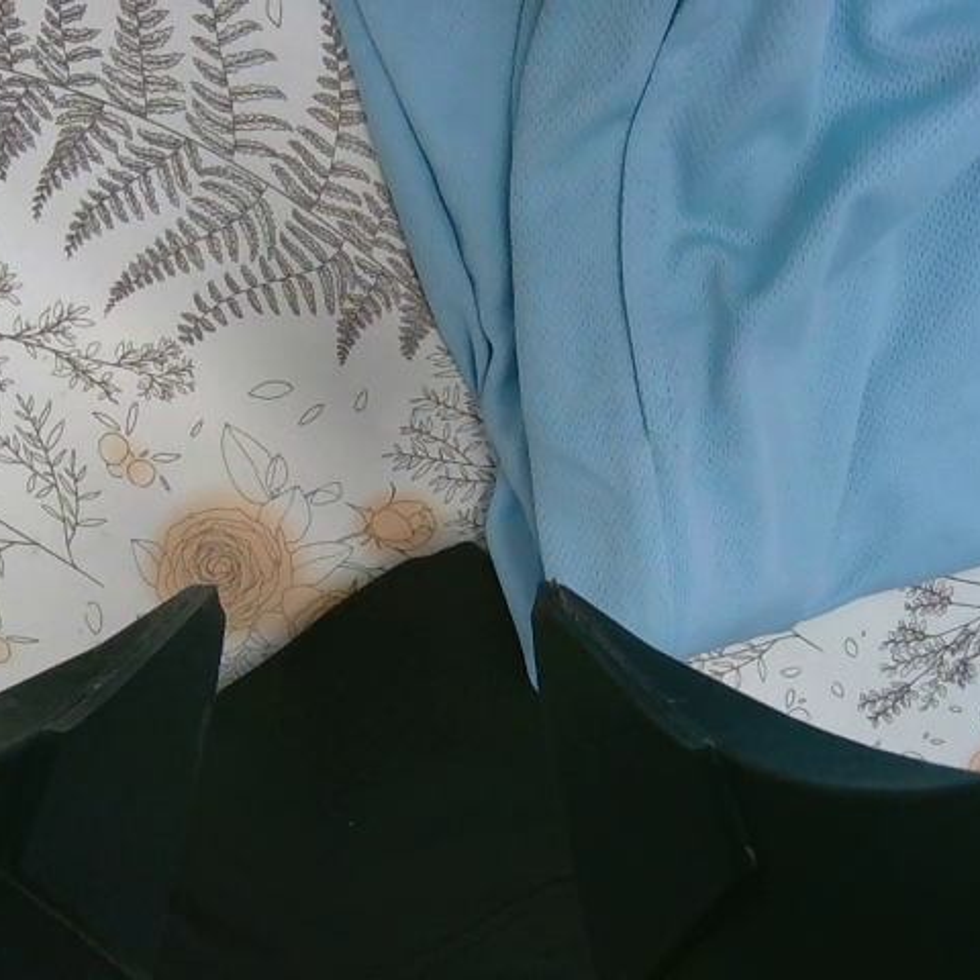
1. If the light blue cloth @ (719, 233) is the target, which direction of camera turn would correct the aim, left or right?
right
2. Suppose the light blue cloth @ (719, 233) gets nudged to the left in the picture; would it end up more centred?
yes
